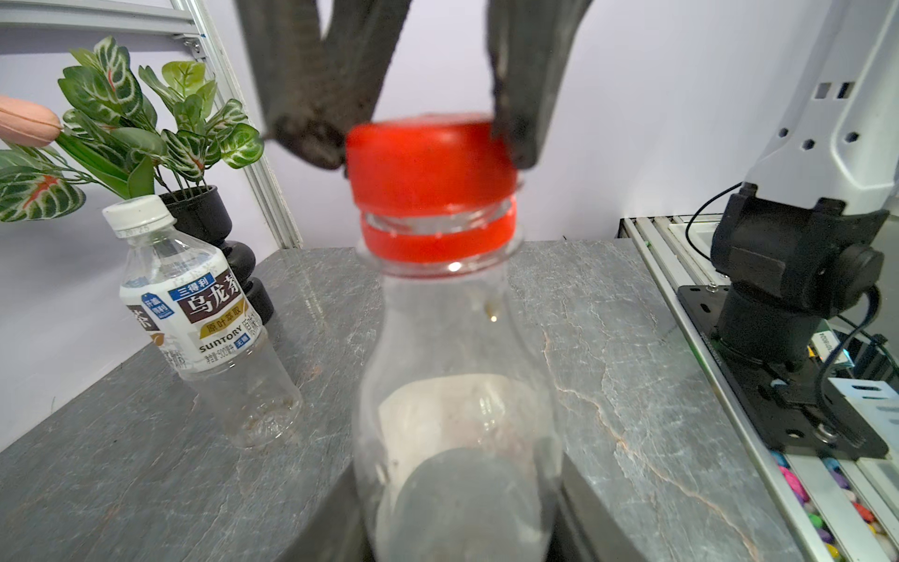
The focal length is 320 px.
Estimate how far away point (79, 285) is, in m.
0.419
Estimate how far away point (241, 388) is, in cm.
25.6
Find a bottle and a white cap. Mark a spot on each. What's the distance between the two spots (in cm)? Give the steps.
Bottle: pixel (182, 295), depth ≈ 21.0 cm
White cap: pixel (138, 215), depth ≈ 19.8 cm
Difference in the image plane ≈ 5.1 cm
Depth difference = 21.0 - 19.8 = 1.2 cm
Straight-line distance = sqrt(difference in the image plane^2 + depth difference^2) = sqrt(5.1^2 + 1.2^2) = 5.2 cm
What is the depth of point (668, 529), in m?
0.202
